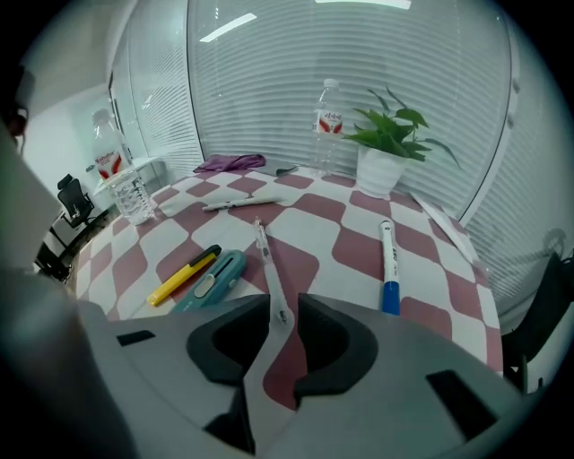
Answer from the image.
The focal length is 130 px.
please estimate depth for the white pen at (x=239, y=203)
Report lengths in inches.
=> 8.9in
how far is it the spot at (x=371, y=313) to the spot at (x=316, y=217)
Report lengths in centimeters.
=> 15.7cm
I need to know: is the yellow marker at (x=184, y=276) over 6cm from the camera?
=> yes
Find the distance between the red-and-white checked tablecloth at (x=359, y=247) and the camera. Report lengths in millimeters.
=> 161mm
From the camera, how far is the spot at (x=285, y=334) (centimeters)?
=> 9.3cm
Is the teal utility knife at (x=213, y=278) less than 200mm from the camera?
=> yes
